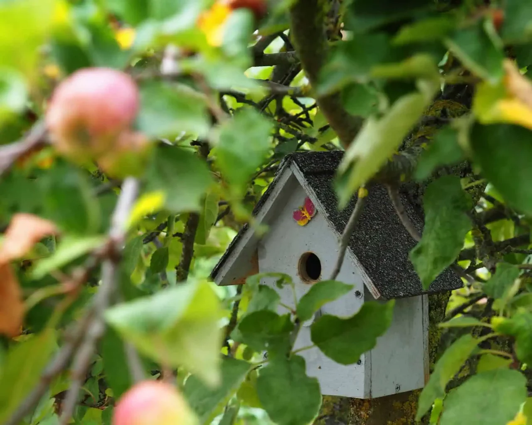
What's the camera's distance to the thin twig near (348, 234)? A rough figure will do. Say it as you would aloud.
Answer:
Eighty centimetres.
The dark shingled roof near (369, 229) is less than 50 centimetres from camera, true?
Answer:
No.
How far away from the viewer does the sunlit leaf near (380, 140) sit? A rough figure will do. Say it as you would aloud.
Answer:
Fifty-three centimetres.
How much farther off is the birdhouse near (358, 269) than the red apple near (91, 111)? A rough figure will do. Say it as you would aloud.
Answer:
Forty-four centimetres.
